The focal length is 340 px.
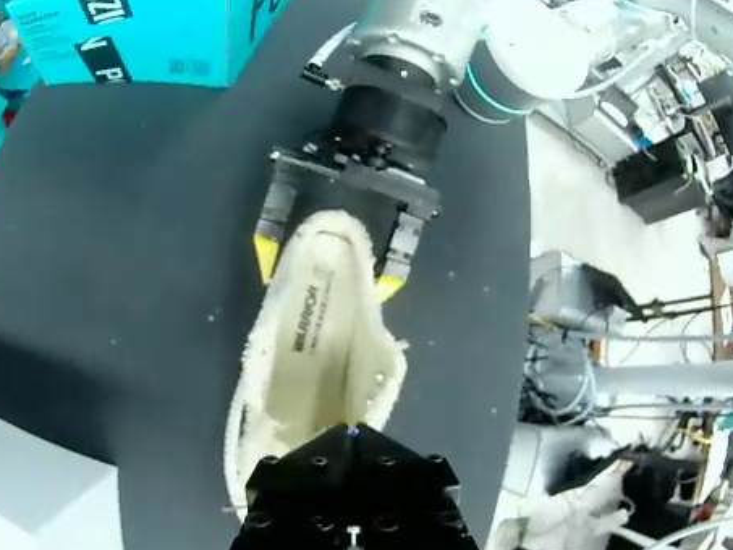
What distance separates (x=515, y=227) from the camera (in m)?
0.391

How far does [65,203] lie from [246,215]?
0.618ft

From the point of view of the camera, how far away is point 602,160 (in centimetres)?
165.6

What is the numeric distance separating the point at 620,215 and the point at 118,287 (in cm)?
252.9

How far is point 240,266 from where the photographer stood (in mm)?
272

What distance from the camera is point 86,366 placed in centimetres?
20.7

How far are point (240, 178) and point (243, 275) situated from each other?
0.091 metres

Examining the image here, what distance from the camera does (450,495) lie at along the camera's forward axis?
0.227ft

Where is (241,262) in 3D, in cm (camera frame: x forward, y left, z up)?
(27.3, 10.4, 1.1)

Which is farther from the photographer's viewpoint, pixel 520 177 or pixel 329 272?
pixel 520 177

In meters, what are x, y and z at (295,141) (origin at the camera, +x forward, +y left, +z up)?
(0.315, 0.068, 0.133)

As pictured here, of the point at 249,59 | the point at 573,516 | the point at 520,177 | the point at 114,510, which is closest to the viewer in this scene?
the point at 114,510

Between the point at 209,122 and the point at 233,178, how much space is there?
0.241ft

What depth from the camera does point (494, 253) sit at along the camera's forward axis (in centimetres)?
36.8

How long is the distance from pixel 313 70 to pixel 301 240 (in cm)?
13.6

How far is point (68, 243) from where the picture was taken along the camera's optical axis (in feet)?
0.723

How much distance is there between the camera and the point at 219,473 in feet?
0.742

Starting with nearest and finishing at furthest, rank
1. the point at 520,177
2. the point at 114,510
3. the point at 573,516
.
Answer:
the point at 114,510 < the point at 520,177 < the point at 573,516

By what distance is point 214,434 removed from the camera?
234 mm

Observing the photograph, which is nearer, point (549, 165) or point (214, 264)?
point (214, 264)

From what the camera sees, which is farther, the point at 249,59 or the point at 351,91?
the point at 249,59

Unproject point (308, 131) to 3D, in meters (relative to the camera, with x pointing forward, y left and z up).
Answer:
(0.322, 0.057, 0.146)

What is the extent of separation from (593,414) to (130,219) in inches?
50.27
